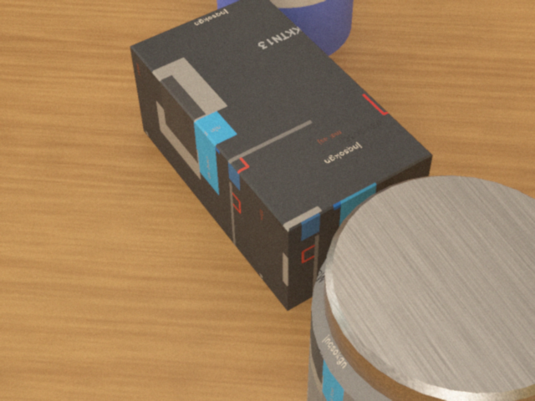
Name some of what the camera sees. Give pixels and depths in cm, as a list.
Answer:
- box (269, 136): 38.9 cm

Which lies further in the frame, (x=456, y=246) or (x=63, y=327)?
(x=63, y=327)

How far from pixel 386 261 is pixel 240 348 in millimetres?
139

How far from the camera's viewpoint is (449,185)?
0.933 ft

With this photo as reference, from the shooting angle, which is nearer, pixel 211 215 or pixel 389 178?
pixel 389 178

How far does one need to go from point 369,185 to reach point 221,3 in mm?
173

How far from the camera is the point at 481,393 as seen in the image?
23.9 centimetres

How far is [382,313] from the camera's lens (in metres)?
0.255

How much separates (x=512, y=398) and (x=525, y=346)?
0.62 inches

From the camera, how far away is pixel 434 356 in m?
0.246

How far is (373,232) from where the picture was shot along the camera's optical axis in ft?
0.896

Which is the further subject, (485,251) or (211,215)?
(211,215)

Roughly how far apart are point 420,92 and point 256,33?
0.106 meters

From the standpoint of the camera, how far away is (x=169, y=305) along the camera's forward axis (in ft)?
1.325

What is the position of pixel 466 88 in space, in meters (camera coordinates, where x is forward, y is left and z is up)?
(0.489, -0.106, 0.059)

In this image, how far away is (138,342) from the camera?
39.2 centimetres

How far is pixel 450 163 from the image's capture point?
0.456m

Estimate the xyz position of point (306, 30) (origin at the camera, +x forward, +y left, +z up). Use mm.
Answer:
(485, -20, 89)
